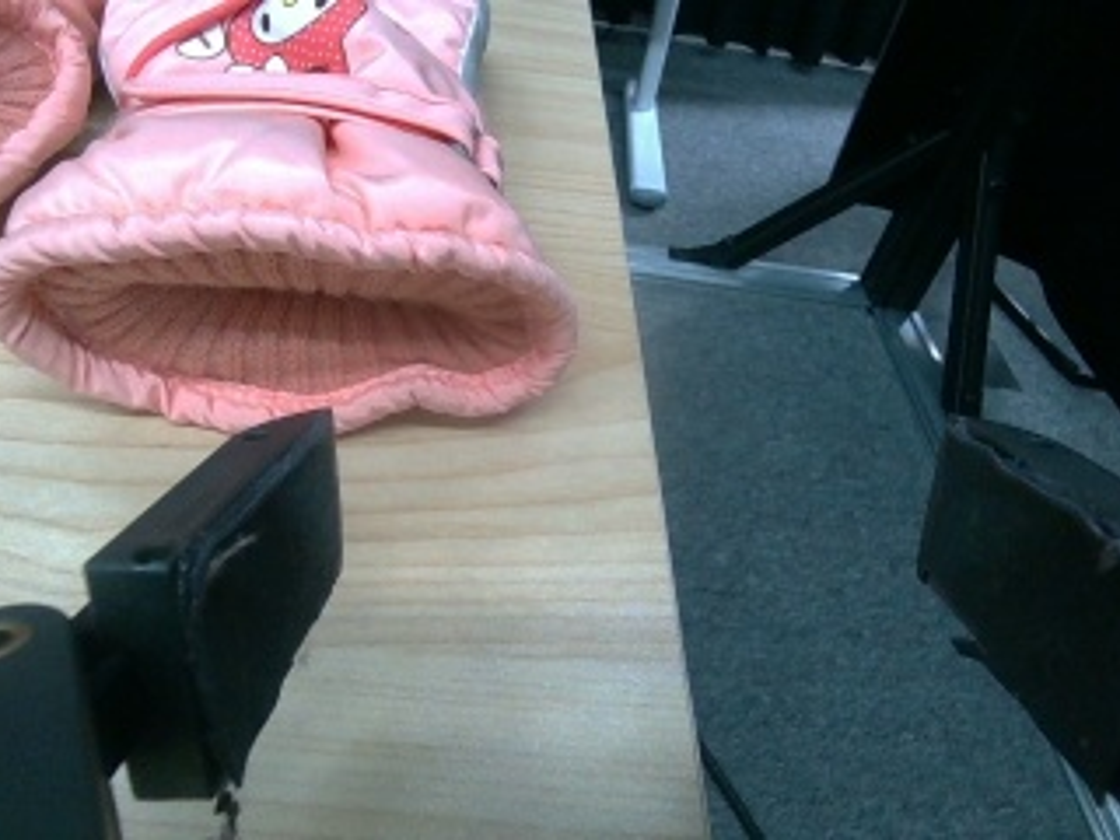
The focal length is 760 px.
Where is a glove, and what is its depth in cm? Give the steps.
Position in the image: (271, 264)
Edge pixels: (12, 215), (516, 215)
Apparent span = 516 - 12 = 504 px
True span: about 8.2 cm
Distance from the camera = focal length * true span / apparent span = 760 * 8.2 / 504 = 12.4 cm
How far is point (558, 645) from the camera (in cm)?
13.0
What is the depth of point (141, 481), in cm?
14.0
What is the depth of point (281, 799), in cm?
10.7
